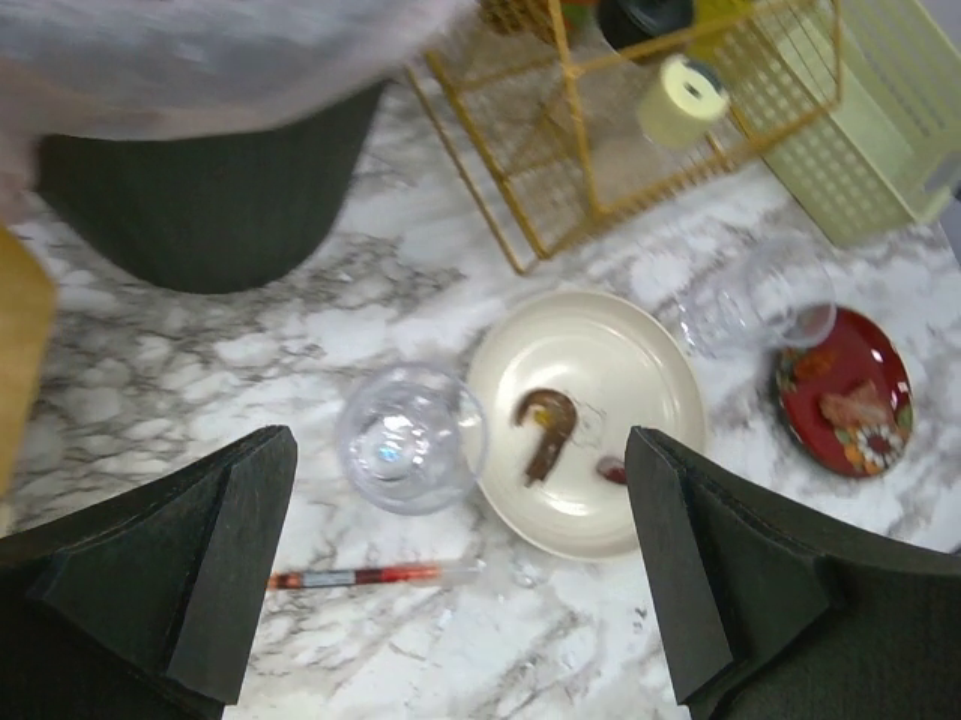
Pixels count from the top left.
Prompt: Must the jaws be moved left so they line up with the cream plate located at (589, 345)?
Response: No

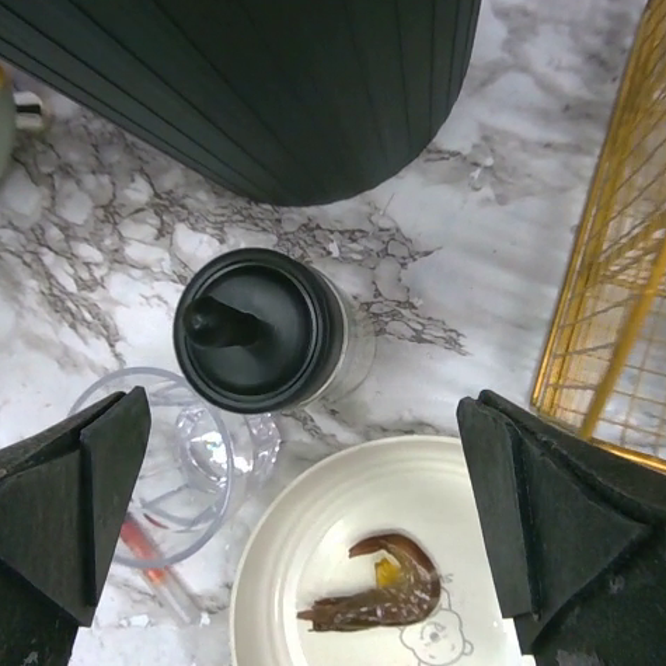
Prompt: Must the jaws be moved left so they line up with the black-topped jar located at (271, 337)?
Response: Yes

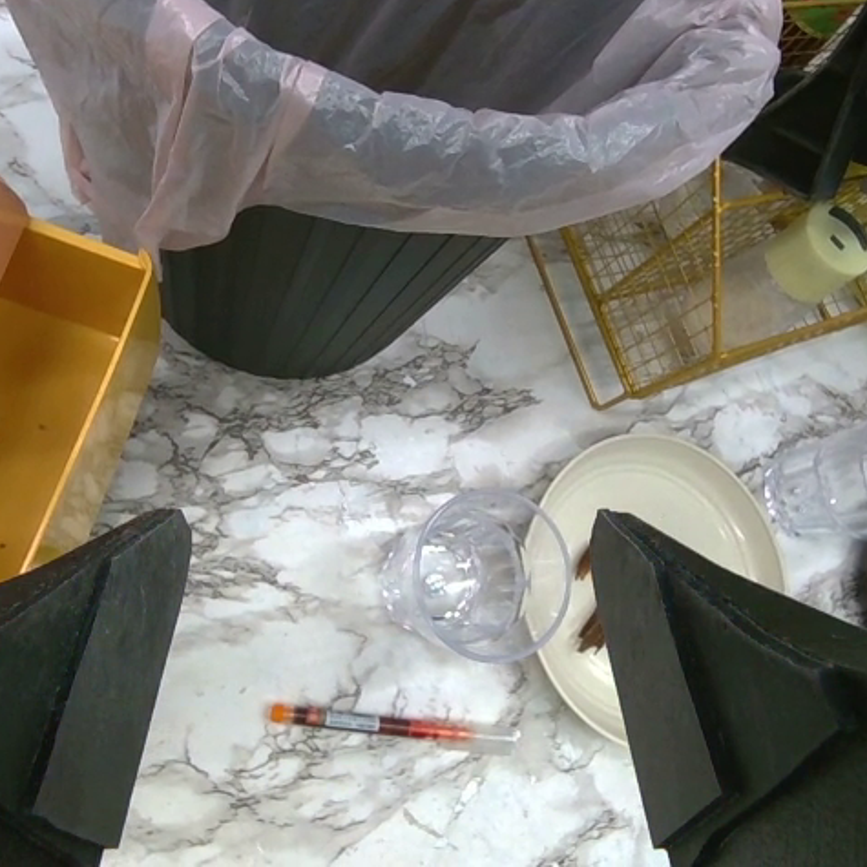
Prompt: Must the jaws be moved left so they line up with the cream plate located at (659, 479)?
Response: No

